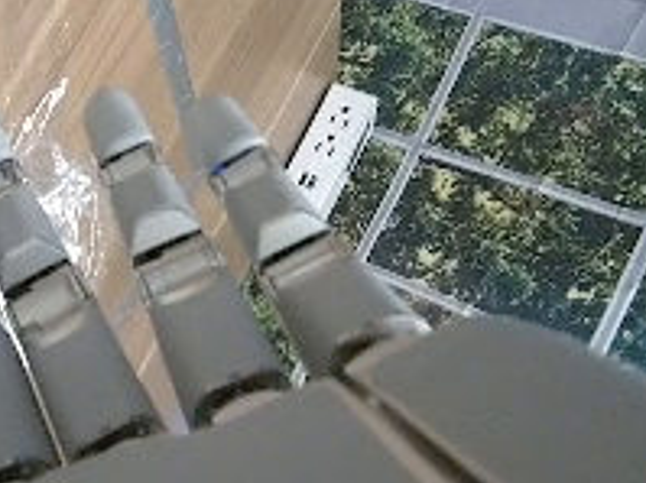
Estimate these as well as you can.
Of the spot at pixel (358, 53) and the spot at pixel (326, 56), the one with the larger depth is the spot at pixel (358, 53).
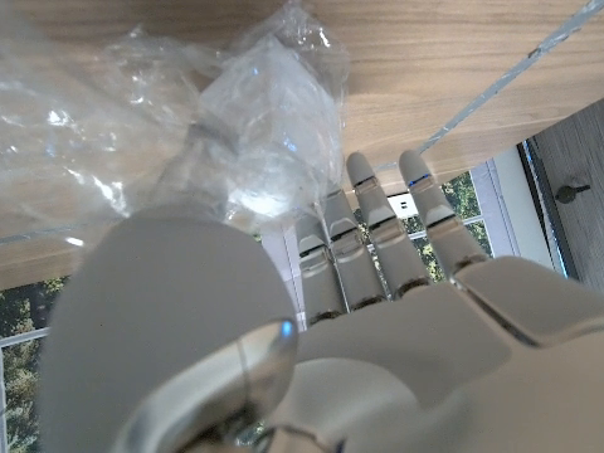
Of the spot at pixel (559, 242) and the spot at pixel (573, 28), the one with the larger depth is the spot at pixel (559, 242).
